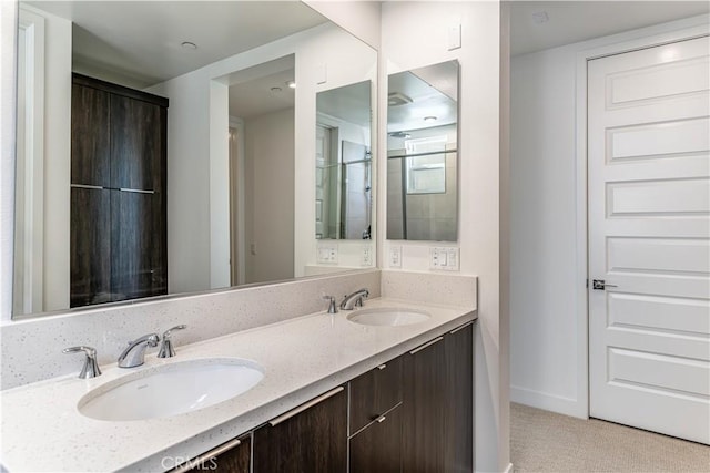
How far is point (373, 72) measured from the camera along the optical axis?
7.29 feet

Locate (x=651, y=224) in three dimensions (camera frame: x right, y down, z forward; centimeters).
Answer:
(179, -7, 244)

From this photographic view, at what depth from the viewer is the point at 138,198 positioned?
1.24 m

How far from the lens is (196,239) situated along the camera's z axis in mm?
1406

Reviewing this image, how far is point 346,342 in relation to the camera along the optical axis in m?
1.34

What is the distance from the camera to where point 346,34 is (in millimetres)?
2035

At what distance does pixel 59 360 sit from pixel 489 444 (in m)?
1.77

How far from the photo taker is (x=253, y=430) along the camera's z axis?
0.85 meters

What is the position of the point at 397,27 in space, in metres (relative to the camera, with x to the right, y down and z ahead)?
(0.23, -1.13, 2.18)

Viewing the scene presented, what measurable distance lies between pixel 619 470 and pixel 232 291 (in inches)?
85.7

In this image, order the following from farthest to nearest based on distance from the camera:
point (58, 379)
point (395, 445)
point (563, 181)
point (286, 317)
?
point (563, 181), point (286, 317), point (395, 445), point (58, 379)

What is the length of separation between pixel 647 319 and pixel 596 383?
53 centimetres

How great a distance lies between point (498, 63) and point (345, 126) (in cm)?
79

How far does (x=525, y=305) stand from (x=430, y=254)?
4.01 ft

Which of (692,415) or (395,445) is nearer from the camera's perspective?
(395,445)

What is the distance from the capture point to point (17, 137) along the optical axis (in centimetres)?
99

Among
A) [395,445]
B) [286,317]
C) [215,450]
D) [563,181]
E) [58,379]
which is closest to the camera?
[215,450]

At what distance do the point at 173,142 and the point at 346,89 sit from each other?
1090 millimetres

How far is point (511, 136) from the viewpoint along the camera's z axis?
2941 millimetres

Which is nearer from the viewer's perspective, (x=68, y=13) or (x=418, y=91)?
(x=68, y=13)

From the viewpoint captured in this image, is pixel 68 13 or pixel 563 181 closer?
pixel 68 13

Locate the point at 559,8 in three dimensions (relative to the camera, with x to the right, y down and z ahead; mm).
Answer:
(1120, -1250, 2213)

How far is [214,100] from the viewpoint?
148cm
